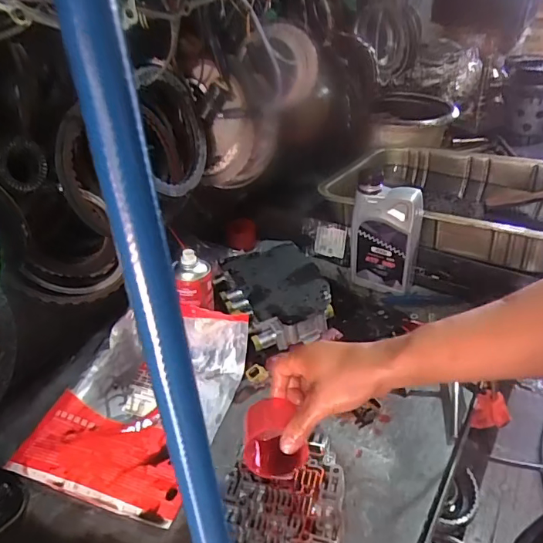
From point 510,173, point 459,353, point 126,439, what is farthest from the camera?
point 510,173

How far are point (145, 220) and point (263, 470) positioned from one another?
430 mm

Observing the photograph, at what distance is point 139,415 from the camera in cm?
68.9

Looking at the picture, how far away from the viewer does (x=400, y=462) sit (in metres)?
0.603

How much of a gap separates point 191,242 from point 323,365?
56.9 cm

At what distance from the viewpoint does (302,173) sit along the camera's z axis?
110.3 centimetres

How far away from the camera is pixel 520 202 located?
0.912m

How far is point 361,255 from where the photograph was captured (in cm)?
85.0

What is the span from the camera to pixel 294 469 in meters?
0.482

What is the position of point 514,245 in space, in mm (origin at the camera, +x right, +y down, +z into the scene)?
(391, -42, 754)

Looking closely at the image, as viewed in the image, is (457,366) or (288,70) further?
(288,70)

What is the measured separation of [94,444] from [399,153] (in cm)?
85.5

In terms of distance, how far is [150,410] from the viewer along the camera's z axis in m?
0.684

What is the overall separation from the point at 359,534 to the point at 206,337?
0.345 meters

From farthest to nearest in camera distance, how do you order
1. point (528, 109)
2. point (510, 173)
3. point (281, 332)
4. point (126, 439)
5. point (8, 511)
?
1. point (528, 109)
2. point (510, 173)
3. point (281, 332)
4. point (126, 439)
5. point (8, 511)

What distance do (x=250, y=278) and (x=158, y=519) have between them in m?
0.417

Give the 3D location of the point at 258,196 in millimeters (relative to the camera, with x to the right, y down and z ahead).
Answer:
(-32, -181, 1123)

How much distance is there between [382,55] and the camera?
99.7 centimetres

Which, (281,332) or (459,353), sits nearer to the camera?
(459,353)

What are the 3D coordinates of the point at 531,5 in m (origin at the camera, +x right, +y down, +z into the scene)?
(0.900, -0.921, 1.621)

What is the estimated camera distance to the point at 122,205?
4.17 inches

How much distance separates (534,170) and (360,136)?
375 mm

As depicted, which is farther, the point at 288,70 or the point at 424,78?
the point at 424,78
